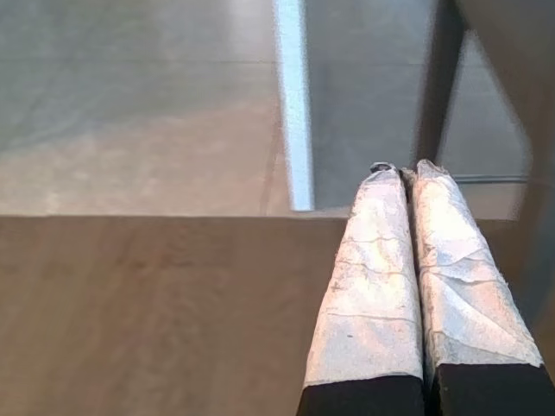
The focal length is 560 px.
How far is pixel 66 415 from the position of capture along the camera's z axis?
0.84 metres

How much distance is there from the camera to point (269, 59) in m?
1.54

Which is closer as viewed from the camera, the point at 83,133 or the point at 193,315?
the point at 193,315

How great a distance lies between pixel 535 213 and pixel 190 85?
118.8 cm

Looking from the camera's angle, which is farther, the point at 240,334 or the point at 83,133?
the point at 83,133

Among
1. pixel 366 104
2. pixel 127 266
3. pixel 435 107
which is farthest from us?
pixel 366 104

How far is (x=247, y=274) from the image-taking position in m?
1.00

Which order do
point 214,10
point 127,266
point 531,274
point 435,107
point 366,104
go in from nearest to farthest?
point 531,274 < point 435,107 < point 127,266 < point 366,104 < point 214,10

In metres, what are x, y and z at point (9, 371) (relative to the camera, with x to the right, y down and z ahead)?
(-0.402, 0.249, 0.902)

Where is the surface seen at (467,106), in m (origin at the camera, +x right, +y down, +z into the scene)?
(0.466, -0.248, 1.326)

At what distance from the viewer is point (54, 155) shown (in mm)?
1275

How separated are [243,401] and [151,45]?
1.12 metres

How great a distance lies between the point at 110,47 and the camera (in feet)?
5.35

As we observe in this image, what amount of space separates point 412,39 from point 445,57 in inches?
37.33

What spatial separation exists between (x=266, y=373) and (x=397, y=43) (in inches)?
41.98

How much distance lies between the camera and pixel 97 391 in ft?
2.83

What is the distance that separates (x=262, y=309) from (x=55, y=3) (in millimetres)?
1379

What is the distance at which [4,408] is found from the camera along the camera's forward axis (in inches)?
33.88

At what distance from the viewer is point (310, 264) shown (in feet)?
3.29

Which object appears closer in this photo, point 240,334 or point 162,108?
point 240,334

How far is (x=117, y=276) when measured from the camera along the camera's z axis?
101.6 cm

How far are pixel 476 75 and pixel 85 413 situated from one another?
1.18 meters

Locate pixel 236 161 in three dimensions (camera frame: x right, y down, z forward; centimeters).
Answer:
(-8.3, -9.8, 122.6)
